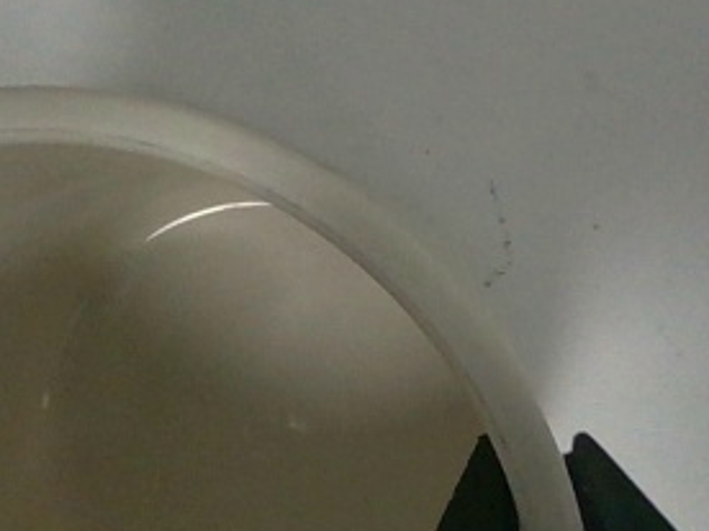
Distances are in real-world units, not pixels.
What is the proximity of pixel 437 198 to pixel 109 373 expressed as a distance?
0.061 metres

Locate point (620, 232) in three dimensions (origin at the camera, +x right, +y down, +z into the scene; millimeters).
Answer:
(44, -5, 165)

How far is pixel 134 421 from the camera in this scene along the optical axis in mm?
169

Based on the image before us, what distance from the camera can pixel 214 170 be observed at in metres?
0.082

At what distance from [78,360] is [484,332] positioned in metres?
0.102

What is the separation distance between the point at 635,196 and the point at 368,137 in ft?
0.150

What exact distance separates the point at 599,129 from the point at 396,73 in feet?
0.116

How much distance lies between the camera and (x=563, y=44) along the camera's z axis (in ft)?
0.544

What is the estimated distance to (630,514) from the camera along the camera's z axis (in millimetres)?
83

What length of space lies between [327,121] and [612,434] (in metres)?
0.071

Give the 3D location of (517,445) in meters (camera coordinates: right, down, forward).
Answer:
(0.013, 0.014, 0.083)

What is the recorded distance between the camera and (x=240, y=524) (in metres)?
0.167

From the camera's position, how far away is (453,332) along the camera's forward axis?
0.271 ft

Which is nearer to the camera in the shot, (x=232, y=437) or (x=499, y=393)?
(x=499, y=393)

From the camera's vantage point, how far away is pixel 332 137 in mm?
176

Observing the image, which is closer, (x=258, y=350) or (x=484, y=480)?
(x=484, y=480)

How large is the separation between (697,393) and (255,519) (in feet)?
0.243

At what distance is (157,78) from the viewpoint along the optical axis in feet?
0.601

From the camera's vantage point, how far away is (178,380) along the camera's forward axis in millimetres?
169

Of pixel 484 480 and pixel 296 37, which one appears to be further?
pixel 296 37

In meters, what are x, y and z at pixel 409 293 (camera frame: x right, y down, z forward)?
(0.005, 0.002, 0.082)
